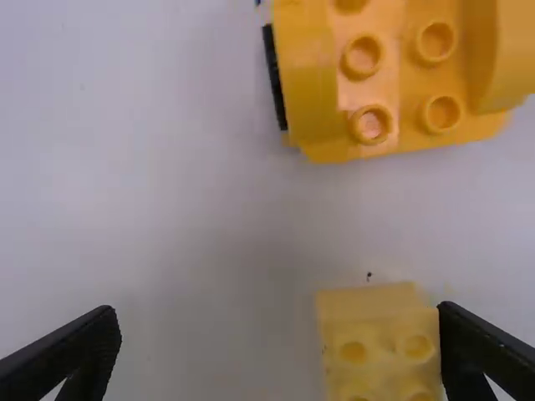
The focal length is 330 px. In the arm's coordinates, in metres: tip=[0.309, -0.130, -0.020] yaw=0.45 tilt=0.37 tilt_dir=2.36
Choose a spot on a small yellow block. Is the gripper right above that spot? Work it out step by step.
Small yellow block: at (380, 321)
Going straight down, the gripper lands at: (280, 304)
Error right in the image ≈ 0.028 m
Error up in the image ≈ 0.004 m
Image right, in the arm's axes = (cos(yaw), sin(yaw)) = (cos(0.45), sin(0.45)) = (0.900, 0.435)
Image up, in the arm's axes = (-sin(yaw), cos(yaw)) = (-0.435, 0.900)
Move = error right × image right + error up × image up = 0.028 × (0.900, 0.435) + 0.004 × (-0.435, 0.900) = (0.023, 0.016) m
Goal = tip + move = (0.309, -0.130) + (0.023, 0.016) = (0.332, -0.114) m
Distance to move = √(0.023² + 0.016²) = 0.028 m
Lined up (within 0.02 m)? 0.028 ≥ 0.02, so no
